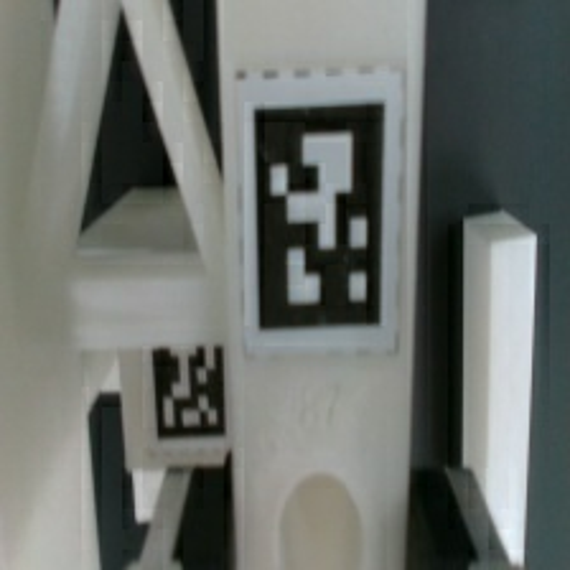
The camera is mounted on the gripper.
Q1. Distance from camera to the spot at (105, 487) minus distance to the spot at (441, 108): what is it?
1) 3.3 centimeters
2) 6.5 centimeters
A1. 1)

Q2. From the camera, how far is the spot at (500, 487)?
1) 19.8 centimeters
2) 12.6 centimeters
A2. 1)

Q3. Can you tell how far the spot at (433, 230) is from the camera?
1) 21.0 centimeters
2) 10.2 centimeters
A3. 1)

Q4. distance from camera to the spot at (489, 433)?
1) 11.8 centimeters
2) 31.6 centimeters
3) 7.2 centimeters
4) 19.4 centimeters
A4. 4)

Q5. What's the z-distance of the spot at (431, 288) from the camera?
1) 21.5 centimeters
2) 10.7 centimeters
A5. 1)

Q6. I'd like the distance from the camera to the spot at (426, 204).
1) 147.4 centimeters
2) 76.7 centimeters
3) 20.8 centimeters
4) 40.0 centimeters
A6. 3)

